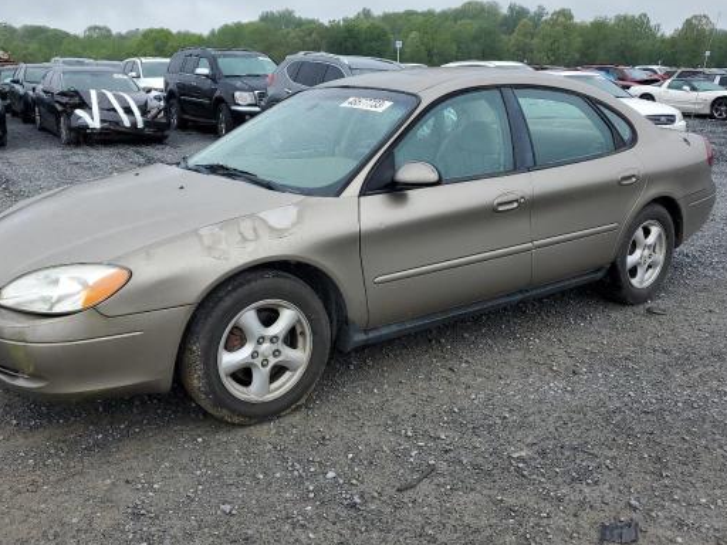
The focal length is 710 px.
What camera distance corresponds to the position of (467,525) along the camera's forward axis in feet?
8.57

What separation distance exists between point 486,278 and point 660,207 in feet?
5.45

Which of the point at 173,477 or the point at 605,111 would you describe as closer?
the point at 173,477

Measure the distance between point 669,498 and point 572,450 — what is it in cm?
43

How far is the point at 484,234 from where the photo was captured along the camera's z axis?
377 centimetres

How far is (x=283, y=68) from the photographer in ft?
41.8

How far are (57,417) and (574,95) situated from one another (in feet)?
11.3

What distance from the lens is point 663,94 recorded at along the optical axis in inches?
897

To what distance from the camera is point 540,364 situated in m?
3.95

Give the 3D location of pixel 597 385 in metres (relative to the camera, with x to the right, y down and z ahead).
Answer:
(1.19, 0.58, 3.71)

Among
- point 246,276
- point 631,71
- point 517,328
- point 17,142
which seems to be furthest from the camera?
point 631,71

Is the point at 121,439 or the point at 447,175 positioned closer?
the point at 121,439

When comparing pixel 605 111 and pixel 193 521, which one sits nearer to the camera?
pixel 193 521

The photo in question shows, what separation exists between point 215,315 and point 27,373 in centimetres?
76

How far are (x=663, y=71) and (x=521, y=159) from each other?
3343 centimetres

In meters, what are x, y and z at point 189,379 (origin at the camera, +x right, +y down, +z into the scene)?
(-0.74, 0.45, 3.01)

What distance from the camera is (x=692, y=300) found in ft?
16.4

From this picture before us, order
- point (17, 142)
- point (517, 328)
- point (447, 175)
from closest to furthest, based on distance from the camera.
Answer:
point (447, 175) → point (517, 328) → point (17, 142)

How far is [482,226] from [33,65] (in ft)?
57.9

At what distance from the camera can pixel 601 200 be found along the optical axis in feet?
14.2

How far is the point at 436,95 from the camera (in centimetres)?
377

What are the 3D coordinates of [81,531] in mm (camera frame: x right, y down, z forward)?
(-1000, 919, 2518)

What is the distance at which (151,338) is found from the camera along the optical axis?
9.37ft
